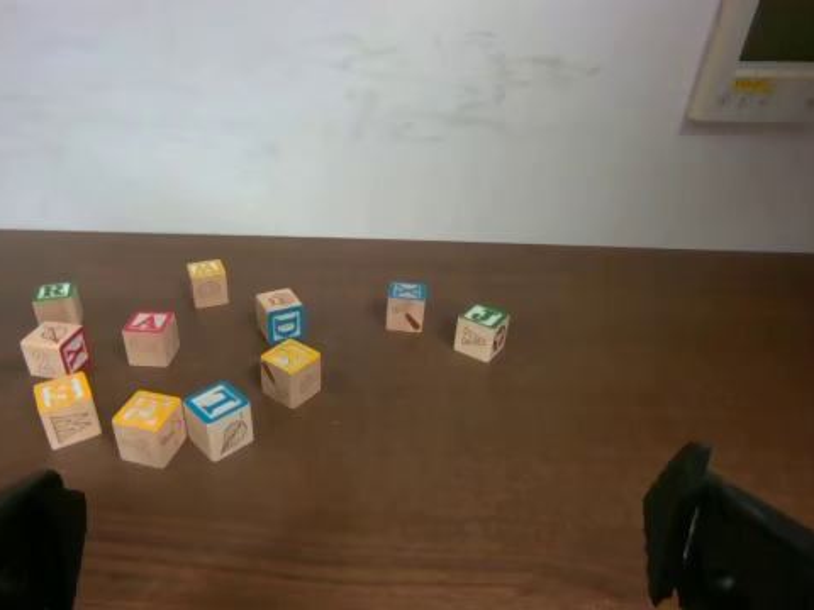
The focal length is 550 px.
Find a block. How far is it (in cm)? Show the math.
Position in the image: (150, 336)
Endpoints: (124, 338), (178, 338)
Apparent size = 178 - 124 = 54 px
Actual size ≈ 3.9 cm
Depth = focal length · actual size / apparent size = 550 · 3.9 / 54 = 39.7 cm
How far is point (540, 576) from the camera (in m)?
0.271
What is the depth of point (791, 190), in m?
0.604
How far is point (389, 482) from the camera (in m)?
0.322
